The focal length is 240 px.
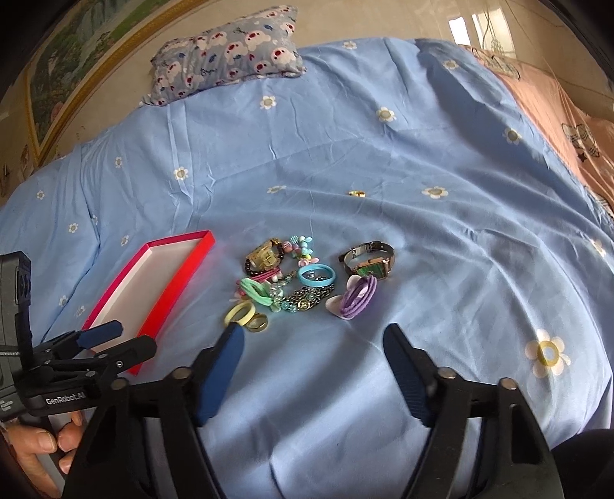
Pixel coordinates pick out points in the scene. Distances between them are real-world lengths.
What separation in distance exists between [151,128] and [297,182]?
55.6cm

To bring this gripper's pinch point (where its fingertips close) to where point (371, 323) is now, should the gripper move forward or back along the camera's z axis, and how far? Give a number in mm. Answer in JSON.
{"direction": "forward", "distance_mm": 59}

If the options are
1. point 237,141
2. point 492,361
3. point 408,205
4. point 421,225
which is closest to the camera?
point 492,361

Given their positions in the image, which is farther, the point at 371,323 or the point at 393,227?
the point at 393,227

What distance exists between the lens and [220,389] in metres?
0.076

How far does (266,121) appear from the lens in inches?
22.08

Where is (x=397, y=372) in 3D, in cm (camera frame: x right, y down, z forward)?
(3.6, 4.7, 8.8)

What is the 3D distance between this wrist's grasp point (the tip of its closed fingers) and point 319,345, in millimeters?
67

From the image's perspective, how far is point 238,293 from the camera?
0.941 feet

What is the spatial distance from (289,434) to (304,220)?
0.982 feet

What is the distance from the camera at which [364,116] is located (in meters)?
0.500

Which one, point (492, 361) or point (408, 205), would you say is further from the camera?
point (408, 205)

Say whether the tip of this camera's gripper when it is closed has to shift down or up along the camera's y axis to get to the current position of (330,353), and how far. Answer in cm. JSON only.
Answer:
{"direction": "down", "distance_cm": 3.6}

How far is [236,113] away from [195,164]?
190mm

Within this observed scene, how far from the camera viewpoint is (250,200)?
20.01 inches

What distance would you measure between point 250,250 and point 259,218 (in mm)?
79

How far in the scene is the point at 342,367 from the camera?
16.4 cm

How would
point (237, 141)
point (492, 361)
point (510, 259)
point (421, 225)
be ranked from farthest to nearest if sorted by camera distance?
point (237, 141) → point (421, 225) → point (510, 259) → point (492, 361)

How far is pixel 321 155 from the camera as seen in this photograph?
52.6 centimetres

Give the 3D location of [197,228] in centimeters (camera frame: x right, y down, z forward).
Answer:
(-26.4, -7.9, 49.6)

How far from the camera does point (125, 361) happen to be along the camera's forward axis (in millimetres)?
113

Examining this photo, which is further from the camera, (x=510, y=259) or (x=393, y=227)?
(x=393, y=227)

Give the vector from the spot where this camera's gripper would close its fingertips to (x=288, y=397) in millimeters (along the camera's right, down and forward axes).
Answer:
(-19, 64, 26)

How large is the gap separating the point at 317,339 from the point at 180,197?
2.043ft

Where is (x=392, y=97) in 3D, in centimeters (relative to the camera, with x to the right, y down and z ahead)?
(20.9, -43.1, 47.8)

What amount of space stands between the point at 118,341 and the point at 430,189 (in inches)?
22.88

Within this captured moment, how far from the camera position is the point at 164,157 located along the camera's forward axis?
1.871 ft
